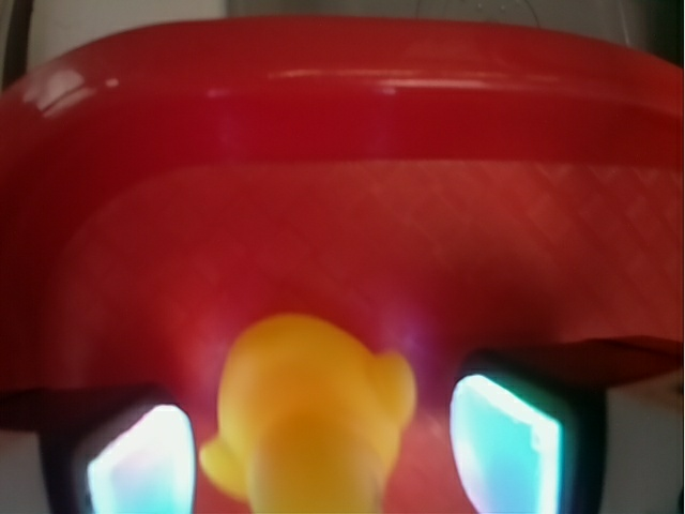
Camera distance of the spot at pixel (365,257)? I need it in cm. Just the number.
=> 8
Tell me how far into the scene the spot at pixel (252,182) sits, measured from the camera. I need it in cm. Just the number.
=> 8
At what distance from the camera does the spot at pixel (173,318) appear? I need it in cm. Just the number.
=> 7
For the log: distance between the spot at pixel (173,318) and the spot at pixel (576,197)? I need it in cm. Just the number.
=> 10
If you stretched a string from the spot at pixel (576,184) straight to the spot at pixel (454,328), how long would it be? I need it in cm. Just the number.
=> 4
depth of the spot at pixel (454,328)
I need it in cm. Just the number.
=> 8
How far away from the viewer does the spot at pixel (576,184) sit? I need it in cm. Just the number.
=> 8
Checking: how far is the spot at pixel (541,283) from my camera right now? I need it in cm. Just the number.
=> 8
